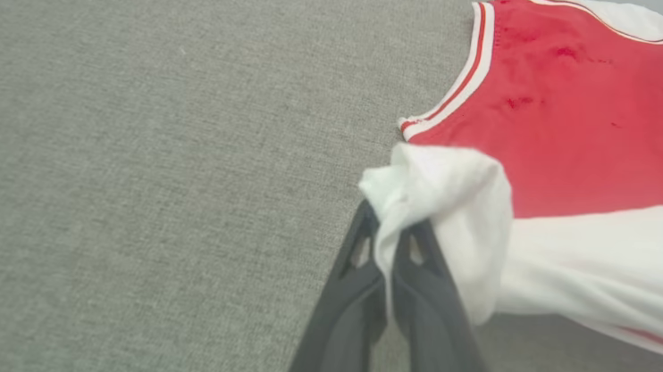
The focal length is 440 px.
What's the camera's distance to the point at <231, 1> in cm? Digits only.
29.4
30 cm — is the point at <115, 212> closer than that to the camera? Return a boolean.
true
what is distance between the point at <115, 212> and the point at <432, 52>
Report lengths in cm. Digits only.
20.0
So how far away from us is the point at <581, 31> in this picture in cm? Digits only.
29.7
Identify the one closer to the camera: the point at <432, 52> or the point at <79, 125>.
point at <79, 125>
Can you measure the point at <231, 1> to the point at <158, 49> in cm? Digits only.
6.5
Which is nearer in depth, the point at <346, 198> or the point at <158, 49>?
point at <346, 198>
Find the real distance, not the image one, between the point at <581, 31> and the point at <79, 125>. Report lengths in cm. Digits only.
32.0
